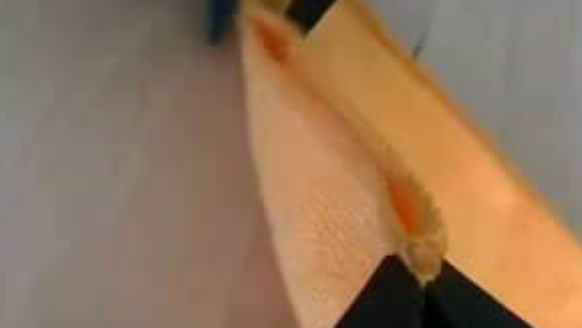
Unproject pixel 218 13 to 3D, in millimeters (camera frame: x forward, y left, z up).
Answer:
(222, 23, 50)

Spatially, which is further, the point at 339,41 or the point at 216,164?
the point at 339,41

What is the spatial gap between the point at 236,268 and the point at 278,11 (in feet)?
0.294

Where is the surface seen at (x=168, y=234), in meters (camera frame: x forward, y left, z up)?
(0.197, 0.035, -0.021)

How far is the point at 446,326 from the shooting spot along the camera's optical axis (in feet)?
0.265

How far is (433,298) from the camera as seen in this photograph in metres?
0.088

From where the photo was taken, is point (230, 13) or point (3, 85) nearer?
point (3, 85)

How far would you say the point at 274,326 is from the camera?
0.674 ft

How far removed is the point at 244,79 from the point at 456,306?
15.0cm

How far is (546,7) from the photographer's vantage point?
1.091 ft

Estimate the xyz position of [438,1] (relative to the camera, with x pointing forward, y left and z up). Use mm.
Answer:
(288, -66, 72)

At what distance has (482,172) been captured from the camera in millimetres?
272

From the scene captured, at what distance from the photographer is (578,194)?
30.6 centimetres

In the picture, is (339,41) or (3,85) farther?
(339,41)

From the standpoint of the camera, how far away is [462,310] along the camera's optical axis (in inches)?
3.23

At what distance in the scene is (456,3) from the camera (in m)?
0.294

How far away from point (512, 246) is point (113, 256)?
0.164 metres

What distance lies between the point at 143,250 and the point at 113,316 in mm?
20

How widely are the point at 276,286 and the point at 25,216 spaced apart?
76mm

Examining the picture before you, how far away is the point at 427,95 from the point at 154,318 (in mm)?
144

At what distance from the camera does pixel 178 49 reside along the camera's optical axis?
21.5 cm
